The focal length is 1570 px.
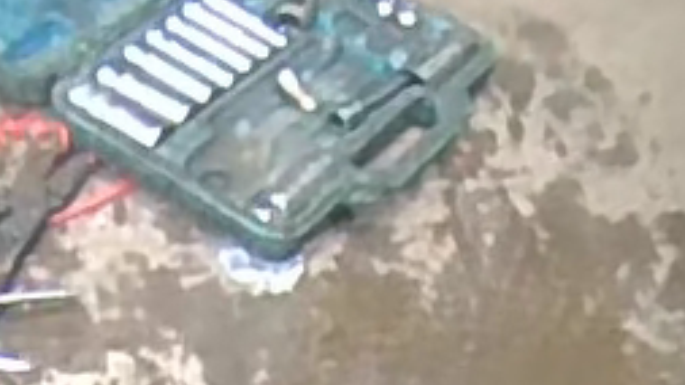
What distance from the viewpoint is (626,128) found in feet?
3.261

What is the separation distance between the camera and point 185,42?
36.84 inches

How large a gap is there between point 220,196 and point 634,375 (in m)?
0.245

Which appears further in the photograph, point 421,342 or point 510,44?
point 510,44

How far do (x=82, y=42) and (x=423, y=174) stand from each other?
21.7 cm

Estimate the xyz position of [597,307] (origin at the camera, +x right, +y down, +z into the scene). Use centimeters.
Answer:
(14.2, 6.5, 89.5)

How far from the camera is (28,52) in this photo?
91.2 centimetres

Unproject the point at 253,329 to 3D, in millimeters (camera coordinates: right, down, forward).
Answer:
(-48, 74, 851)

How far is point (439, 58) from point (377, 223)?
0.124 m

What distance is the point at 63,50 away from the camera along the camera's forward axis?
0.918 meters

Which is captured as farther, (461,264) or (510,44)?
(510,44)

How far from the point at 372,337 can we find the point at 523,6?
0.310 metres

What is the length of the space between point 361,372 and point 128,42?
0.246 metres

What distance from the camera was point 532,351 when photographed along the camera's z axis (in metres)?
0.868

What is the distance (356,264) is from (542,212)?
12.4cm

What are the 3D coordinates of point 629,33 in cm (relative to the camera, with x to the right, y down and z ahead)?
(18.9, -10.5, 105.8)

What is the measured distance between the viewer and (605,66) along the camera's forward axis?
1037mm

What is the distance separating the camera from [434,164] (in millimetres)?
934

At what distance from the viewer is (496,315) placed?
881mm

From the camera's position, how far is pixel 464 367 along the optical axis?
0.854 m
